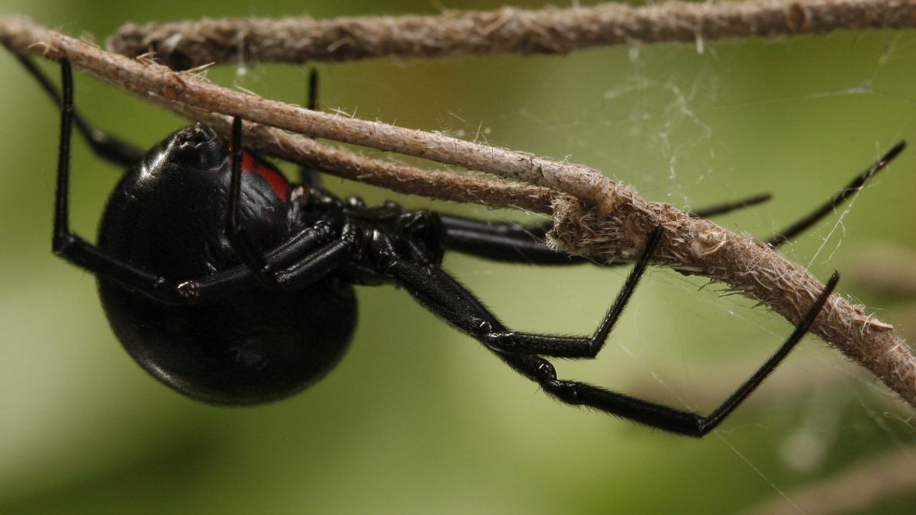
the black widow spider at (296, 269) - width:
1 centimetre.
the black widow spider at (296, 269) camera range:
5 centimetres.
